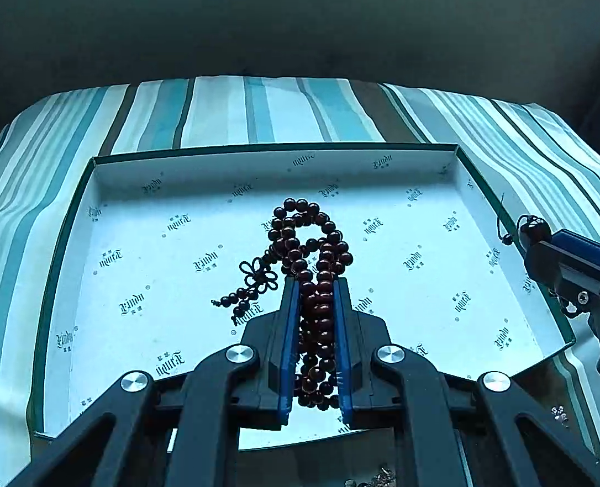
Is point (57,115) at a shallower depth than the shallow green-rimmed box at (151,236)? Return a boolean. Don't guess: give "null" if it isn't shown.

False

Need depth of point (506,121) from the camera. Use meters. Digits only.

0.445

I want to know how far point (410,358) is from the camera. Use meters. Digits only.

0.078

